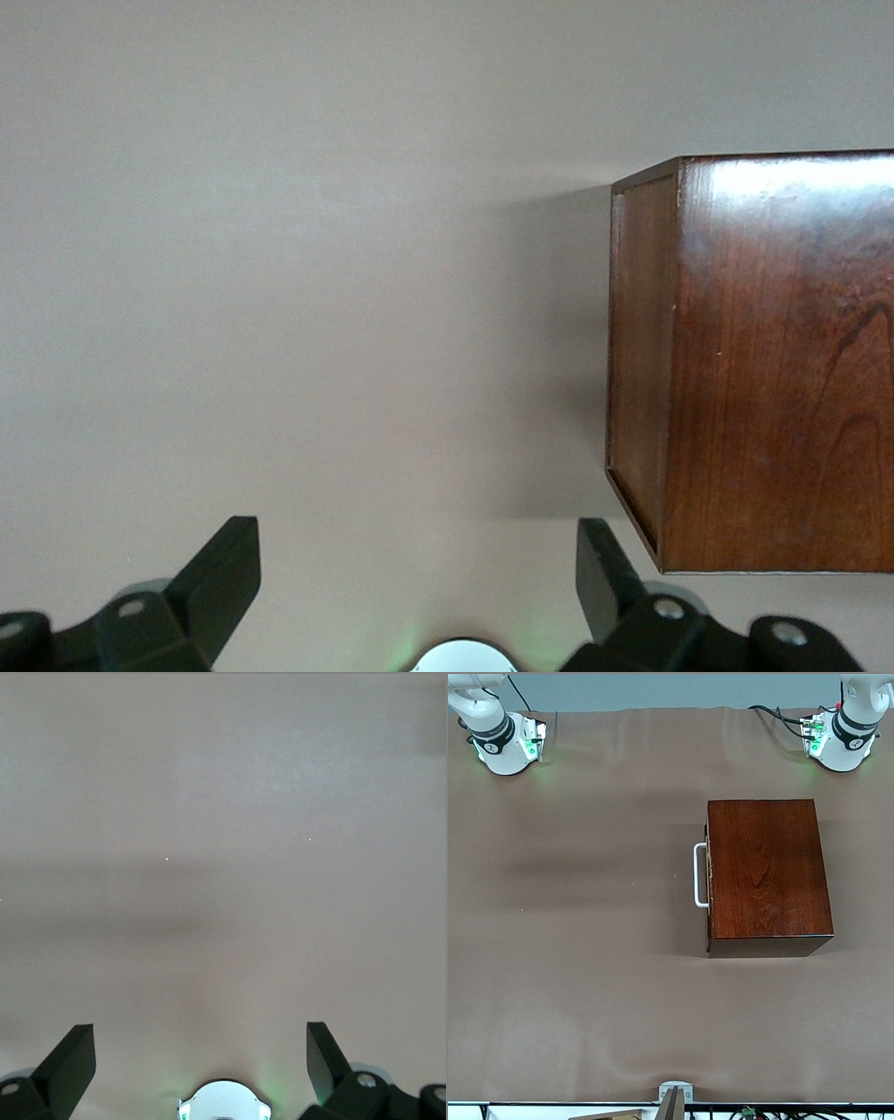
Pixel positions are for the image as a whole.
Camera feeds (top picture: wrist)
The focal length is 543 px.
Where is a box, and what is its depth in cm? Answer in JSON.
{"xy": [770, 362], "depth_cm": 42.3}
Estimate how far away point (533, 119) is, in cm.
59.9
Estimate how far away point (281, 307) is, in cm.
64.9
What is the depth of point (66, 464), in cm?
69.9
